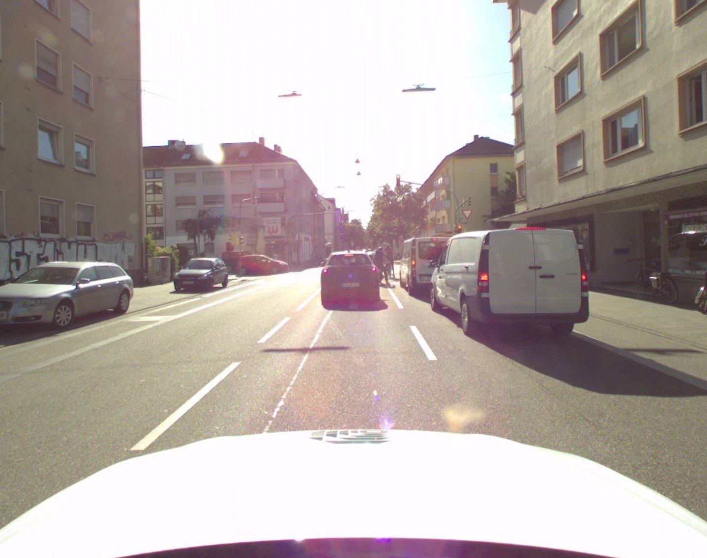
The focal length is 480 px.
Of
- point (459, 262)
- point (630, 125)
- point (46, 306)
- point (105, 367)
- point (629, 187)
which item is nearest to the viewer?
point (105, 367)

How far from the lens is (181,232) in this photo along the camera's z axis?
56.7 metres

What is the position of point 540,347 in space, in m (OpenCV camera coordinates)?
(2.89, 1.03, 7.52)

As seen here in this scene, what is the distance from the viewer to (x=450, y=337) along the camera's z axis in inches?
331

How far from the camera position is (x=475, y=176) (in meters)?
55.5

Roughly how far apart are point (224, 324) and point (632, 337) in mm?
7982

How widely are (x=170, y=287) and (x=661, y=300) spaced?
64.9 ft

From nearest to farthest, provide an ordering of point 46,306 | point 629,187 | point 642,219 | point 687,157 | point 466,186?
point 46,306, point 687,157, point 629,187, point 642,219, point 466,186

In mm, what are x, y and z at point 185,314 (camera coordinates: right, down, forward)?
(-4478, 912, 12619)

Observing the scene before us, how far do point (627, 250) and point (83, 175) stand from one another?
20.4 m

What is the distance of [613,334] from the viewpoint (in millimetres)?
8598

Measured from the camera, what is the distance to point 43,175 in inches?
645

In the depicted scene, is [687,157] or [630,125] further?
[630,125]

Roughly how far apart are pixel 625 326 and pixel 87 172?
65.1 ft

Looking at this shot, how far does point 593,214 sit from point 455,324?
9.64 metres

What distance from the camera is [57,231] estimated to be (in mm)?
17519

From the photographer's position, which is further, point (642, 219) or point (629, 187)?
point (642, 219)

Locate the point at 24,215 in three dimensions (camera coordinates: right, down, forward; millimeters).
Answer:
(-11010, -2095, 15570)

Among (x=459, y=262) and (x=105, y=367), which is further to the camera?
(x=459, y=262)

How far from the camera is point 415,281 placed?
15.6m

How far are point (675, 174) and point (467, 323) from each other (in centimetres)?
608

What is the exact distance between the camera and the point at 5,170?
48.0 feet

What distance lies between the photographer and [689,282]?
11.9 m
